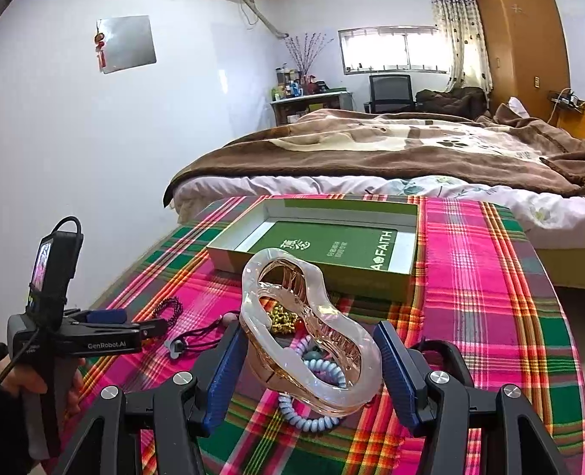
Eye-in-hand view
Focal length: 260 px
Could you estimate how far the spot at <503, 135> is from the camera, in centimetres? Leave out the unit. 103.0
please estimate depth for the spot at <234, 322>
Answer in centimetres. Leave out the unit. 10.7
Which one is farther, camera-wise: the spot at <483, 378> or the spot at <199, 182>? spot at <199, 182>
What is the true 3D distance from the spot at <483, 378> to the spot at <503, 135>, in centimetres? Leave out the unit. 151.8
